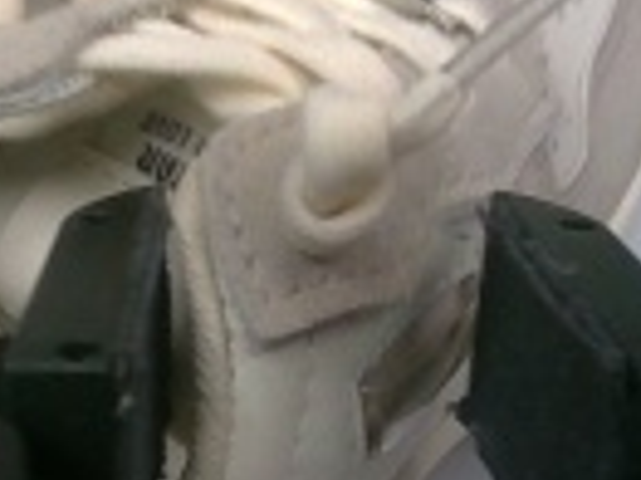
In the actual world, point (193, 360) is how far from point (159, 467)? Roughly is fine. Reply in plain English. Answer: Close to 9 mm.
How far are point (159, 120) and point (428, 183) from each other? Roughly is fine. Reply in plain English. Answer: Best guess: 25 mm.
Point (428, 183) — depth? Roughly is fine. Reply in plain English. Answer: It's about 96 mm away.
Where along the depth axis is point (159, 120), counting from the camera? Roughly is fine. Reply in plain English. Answer: Close to 97 mm.
